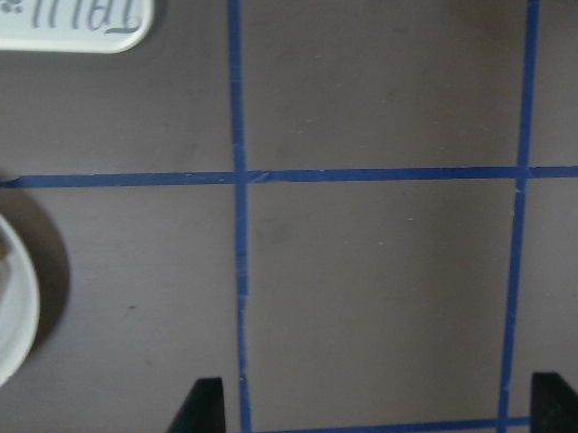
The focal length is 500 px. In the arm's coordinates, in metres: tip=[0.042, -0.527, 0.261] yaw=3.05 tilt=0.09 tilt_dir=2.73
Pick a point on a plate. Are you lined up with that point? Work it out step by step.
Plate: at (13, 312)
Going straight down, the gripper lands at: (325, 228)
Error right in the picture: about -0.260 m
Error up in the picture: about -0.062 m
Picture right, in the arm's axes = (cos(yaw), sin(yaw)) = (cos(3.05), sin(3.05)) = (-0.996, 0.091)
Picture up, in the arm's axes = (-sin(yaw), cos(yaw)) = (-0.091, -0.996)
Move = error right * picture right + error up * picture up = -0.260 * (-0.996, 0.091) + (-0.062) * (-0.091, -0.996) = (0.265, 0.038) m
Target = tip + move = (0.042, -0.527) + (0.265, 0.038) = (0.307, -0.489) m
Distance to move = sqrt(0.265^2 + 0.038^2) = 0.268 m
Lined up (within 0.02 m)? 0.268 >= 0.02, so no
